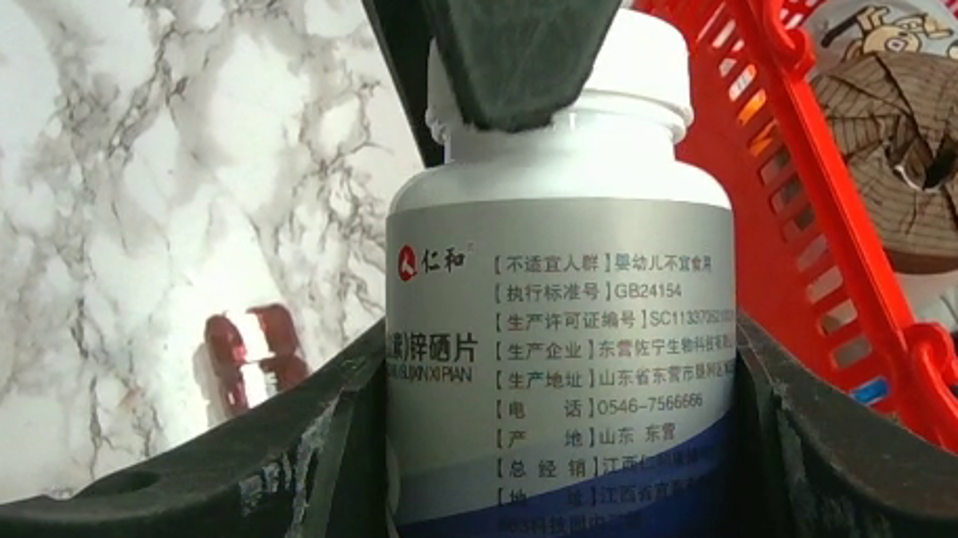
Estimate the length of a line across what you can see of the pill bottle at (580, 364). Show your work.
Real size ≈ 4.5 cm
Endpoints: (389, 370), (732, 360)
Size in the image = √((732 − 389)² + (370 − 360)²) = 343 px
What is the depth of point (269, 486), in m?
0.078
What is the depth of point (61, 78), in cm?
44.1
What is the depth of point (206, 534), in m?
0.066
